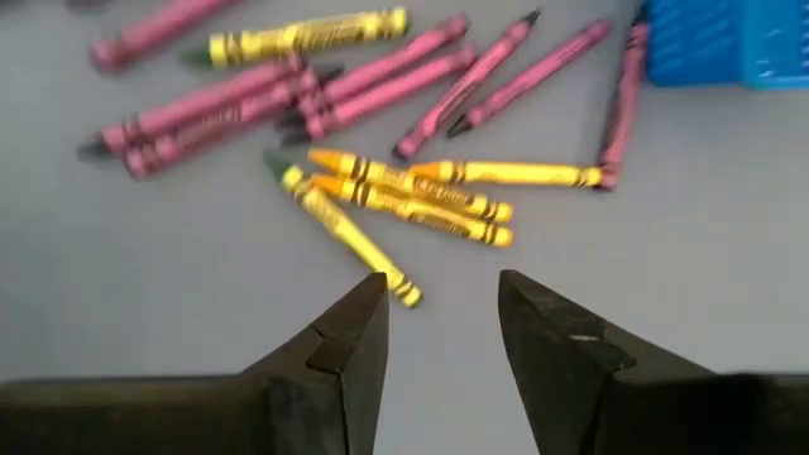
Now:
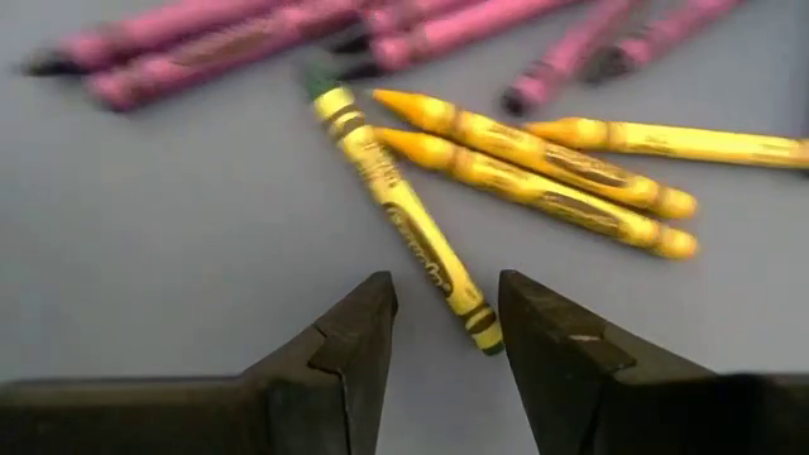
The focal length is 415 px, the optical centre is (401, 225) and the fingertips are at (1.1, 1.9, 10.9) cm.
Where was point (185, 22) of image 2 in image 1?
[182, 114]
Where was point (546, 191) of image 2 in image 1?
[421, 210]
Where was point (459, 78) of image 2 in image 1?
[362, 140]
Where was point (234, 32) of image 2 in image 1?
[215, 119]
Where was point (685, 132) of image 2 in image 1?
[506, 165]
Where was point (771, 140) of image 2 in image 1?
[562, 169]
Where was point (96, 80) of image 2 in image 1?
[125, 160]
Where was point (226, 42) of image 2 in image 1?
[210, 126]
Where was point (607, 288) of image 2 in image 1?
[459, 269]
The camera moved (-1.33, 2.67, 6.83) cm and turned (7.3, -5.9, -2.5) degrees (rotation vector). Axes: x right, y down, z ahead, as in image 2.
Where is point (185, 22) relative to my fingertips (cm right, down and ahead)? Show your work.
In image 1: (182, 114)
Lens distortion: small
Corrected for the turn = (182, 114) rotated by (-7.3, 5.9, 2.5) degrees = (242, 165)
Shift in y = 165 − 22 = 143 px
Pixels from centre = 165 − 225 = -60 px
Depth = (focal length × move down − pixels from centre × move ahead) / shift = (415 × 2.67 − (-60) × 6.83) / 143 = (1108.05 − (-409.8)) / 143 = 1517.85 / 143 = 10.6 cm
Right of the camera = (x − centre x) × depth / focal length = (185 − 401) × 10.6 / 415 = -5.5 cm
Down from the camera = (y − centre y) × depth / focal length = (22 − 225) × 10.6 / 415 = -5.2 cm
From the fingertips = (right, down, depth) − fingertips = (-5.5, -5.2, 10.6) − (1.1, 1.9, 10.9) = (-6.6, -7.1, -0.3) cm
If I closed now, would that point be between the fingertips? no
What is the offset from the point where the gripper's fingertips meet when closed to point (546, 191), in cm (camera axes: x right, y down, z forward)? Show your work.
In image 1: (421, 210)
Lens distortion: small
Corrected for the turn = (421, 210) rotated by (-7.3, 5.9, 2.5) degrees = (464, 265)
Shift in x = 464 − 546 = -82 px
Pixels from centre = 464 − 401 = 63 px
Depth = (focal length × move right − pixels from centre × move ahead) / shift = (415 × (-1.33) − 63 × 6.83) / (-82) = (-551.95 − 430.29) / (-82) = -982.24 / (-82) = 12.0 cm
Right of the camera = (x − centre x) × depth / focal length = (546 − 401) × 12.0 / 415 = 4.2 cm
Down from the camera = (y − centre y) × depth / focal length = (191 − 225) × 12.0 / 415 = -1.0 cm
From the fingertips = (right, down, depth) − fingertips = (4.2, -1.0, 12.0) − (1.1, 1.9, 10.9) = (3.1, -2.9, 1.1) cm
If I closed now, would that point be between the fingertips? no
